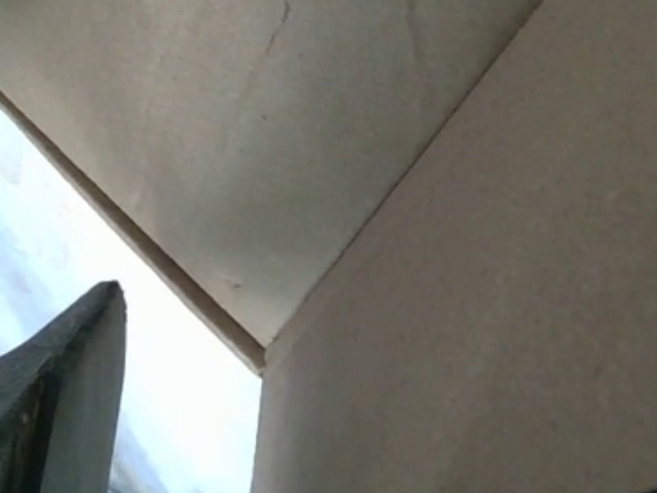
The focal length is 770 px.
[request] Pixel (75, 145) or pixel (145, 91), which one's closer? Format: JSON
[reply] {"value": "pixel (145, 91)"}
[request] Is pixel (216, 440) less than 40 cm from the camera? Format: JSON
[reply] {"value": true}
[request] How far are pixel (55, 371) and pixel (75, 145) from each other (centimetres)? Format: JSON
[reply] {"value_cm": 6.6}
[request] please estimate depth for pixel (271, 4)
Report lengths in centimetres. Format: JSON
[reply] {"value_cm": 9.7}
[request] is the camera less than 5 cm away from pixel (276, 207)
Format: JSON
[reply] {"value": false}
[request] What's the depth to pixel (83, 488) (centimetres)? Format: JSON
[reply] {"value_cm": 10.7}
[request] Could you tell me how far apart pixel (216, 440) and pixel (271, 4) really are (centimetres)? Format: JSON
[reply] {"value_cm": 27.0}
